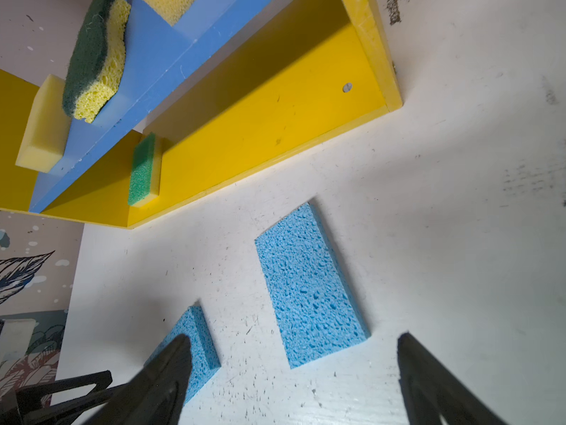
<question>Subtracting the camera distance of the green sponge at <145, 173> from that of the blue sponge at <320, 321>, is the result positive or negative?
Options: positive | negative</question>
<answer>negative</answer>
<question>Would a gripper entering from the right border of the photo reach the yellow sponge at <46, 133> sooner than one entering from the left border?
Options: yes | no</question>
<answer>no</answer>
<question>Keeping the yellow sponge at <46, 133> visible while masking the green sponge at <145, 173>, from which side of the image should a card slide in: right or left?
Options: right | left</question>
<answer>right</answer>
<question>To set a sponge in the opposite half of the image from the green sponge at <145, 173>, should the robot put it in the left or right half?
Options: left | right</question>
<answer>right</answer>
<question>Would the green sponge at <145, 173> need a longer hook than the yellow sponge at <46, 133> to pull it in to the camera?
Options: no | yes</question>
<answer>yes</answer>
